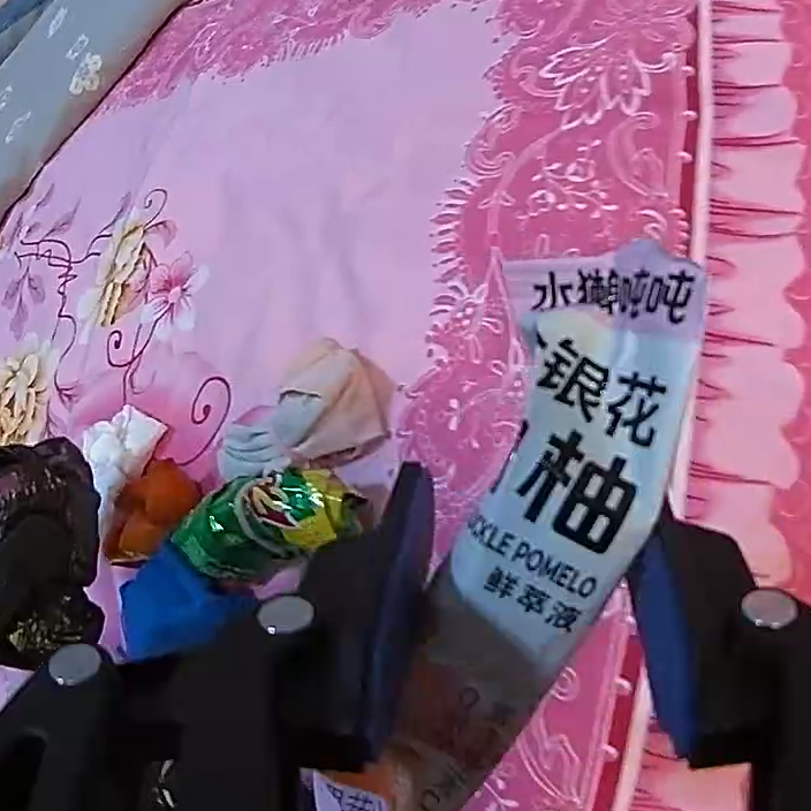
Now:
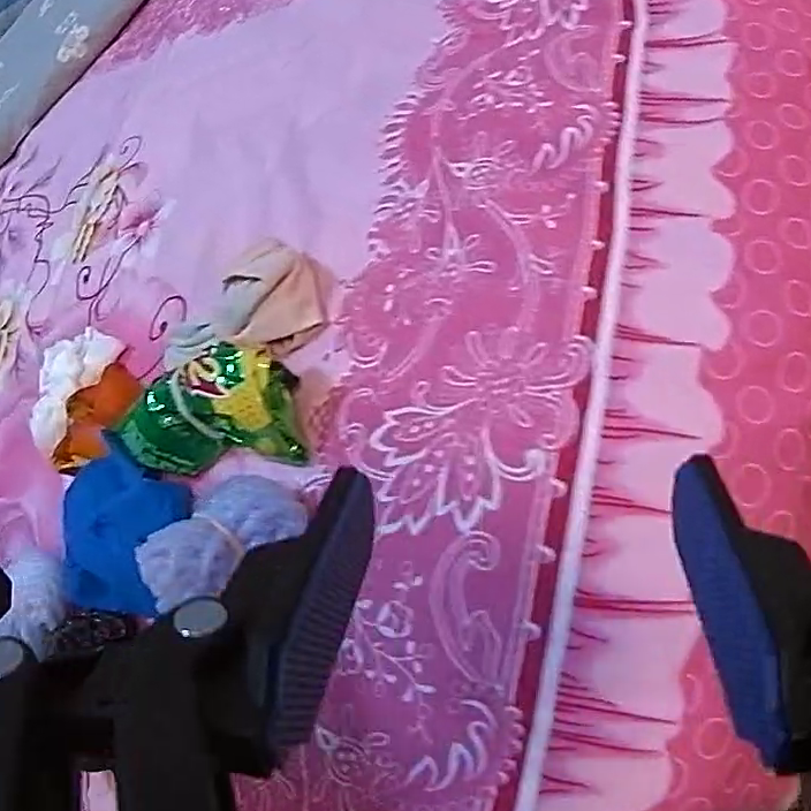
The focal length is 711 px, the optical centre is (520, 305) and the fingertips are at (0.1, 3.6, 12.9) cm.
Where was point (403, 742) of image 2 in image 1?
out of view
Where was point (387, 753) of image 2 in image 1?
out of view
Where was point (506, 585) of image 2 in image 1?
[585, 713]
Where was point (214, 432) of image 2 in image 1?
[281, 550]
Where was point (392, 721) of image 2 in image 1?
out of view
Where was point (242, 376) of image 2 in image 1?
[312, 509]
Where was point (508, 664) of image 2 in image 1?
[586, 780]
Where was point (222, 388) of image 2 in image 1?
[291, 519]
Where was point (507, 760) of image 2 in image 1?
out of view
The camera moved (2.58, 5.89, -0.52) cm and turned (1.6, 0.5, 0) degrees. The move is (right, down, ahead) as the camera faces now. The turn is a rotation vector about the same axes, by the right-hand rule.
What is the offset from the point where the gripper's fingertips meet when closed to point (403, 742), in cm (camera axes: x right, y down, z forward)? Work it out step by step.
In image 1: out of view, so can't triangulate
Estimated depth ≈ 20.8 cm
Right of the camera ≈ -4.0 cm
Down from the camera ≈ 15.0 cm
From the fingertips = (right, down, depth) - fingertips = (-4.0, 15.0, 20.8) - (0.1, 3.6, 12.9) = (-4.1, 11.4, 7.9) cm
Between the fingers? no
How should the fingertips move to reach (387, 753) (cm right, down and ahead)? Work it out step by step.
In image 1: out of view, so can't triangulate
Estimated depth ≈ 20.7 cm
Right of the camera ≈ -4.6 cm
Down from the camera ≈ 15.5 cm
From the fingertips = (right, down, depth) - fingertips = (-4.6, 15.5, 20.7) - (0.1, 3.6, 12.9) = (-4.7, 11.9, 7.8) cm
Between the fingers? no
